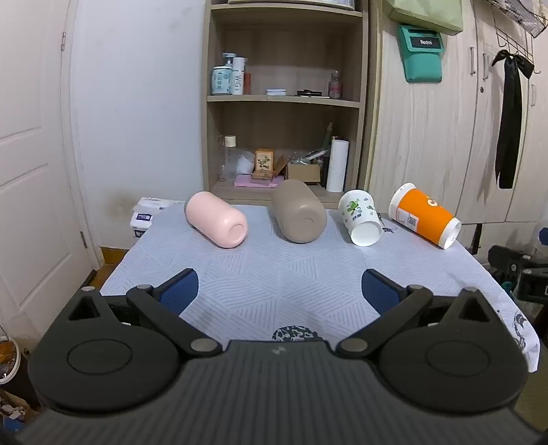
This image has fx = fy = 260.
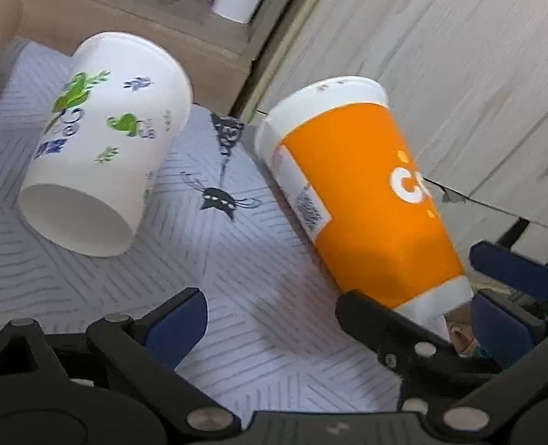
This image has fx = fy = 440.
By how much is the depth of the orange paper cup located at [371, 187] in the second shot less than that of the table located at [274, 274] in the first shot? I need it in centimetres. 11.7 centimeters
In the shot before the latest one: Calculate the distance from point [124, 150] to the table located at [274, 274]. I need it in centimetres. 112.7 centimeters
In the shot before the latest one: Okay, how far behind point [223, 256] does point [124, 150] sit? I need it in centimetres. 72.3 centimeters
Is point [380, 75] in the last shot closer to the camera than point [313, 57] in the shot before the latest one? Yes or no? yes
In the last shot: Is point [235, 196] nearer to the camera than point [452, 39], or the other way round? point [235, 196]
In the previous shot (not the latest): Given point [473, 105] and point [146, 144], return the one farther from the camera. point [146, 144]
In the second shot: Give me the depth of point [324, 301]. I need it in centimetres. 23.3 centimeters
